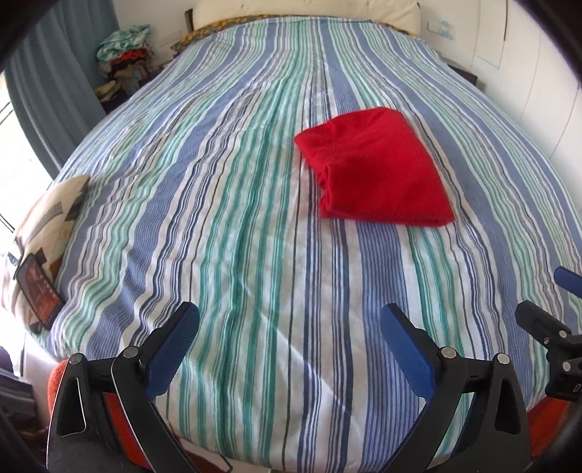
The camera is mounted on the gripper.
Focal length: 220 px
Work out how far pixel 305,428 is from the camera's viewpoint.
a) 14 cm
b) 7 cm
a
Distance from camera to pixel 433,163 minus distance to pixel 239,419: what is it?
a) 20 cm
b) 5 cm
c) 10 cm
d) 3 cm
c
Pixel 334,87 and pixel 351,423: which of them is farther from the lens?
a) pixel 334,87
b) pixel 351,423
a
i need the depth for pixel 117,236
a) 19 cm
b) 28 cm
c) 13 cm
b
